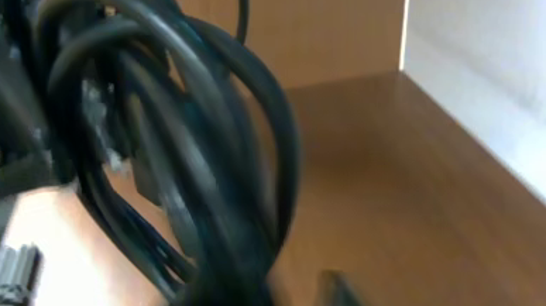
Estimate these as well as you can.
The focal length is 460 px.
camera to point [240, 167] longer than camera to point [16, 23]? Answer in JSON.
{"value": false}
What's the distance to point [50, 24] from the camera position? Report lengths in cm. Answer in JSON.
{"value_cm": 10.0}
Estimate how far from the lens point [377, 164] is. Report lengths in cm. Answer in JSON.
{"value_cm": 79.2}
If you measured from the camera, would point [28, 277] or point [356, 143] be closer? Answer in JSON.
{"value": "point [28, 277]"}
Now find how far point [377, 164] is from point [356, 143]. Report lengths in cm. Answer in JSON.
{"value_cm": 7.2}
From point [28, 277], how far is point [50, 24]? Report lengths in cm. Answer in JSON.
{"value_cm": 64.6}
Please determine how far apart point [240, 167] and point [16, 23] are. Report lengths in cm. Answer in JSON.
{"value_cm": 8.4}
